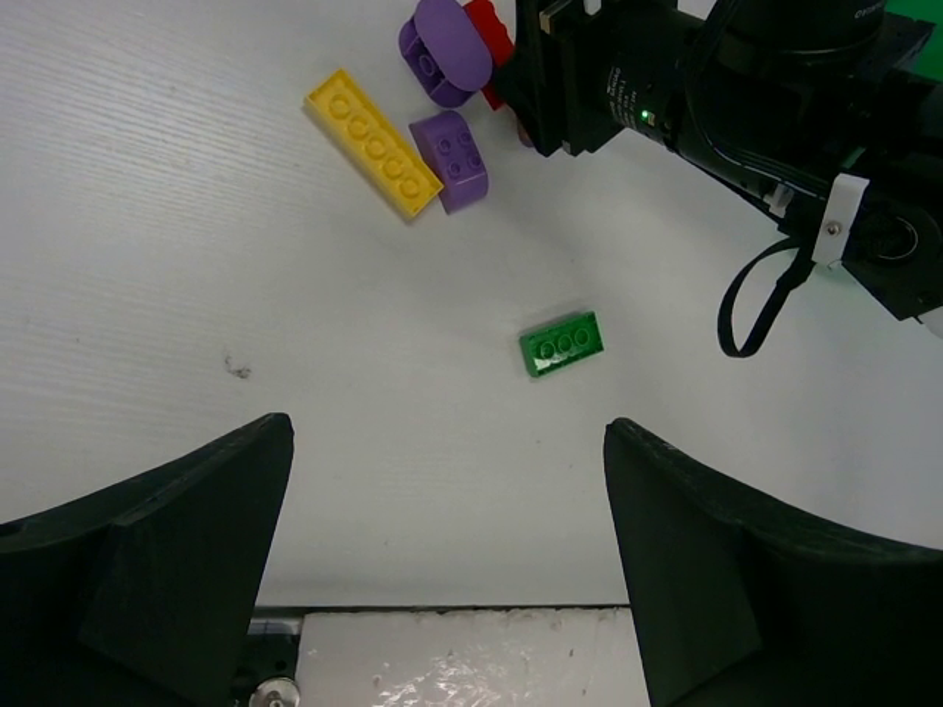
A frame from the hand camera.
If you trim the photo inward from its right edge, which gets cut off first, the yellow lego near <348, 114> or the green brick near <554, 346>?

the green brick

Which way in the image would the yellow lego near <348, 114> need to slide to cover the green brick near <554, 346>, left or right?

right

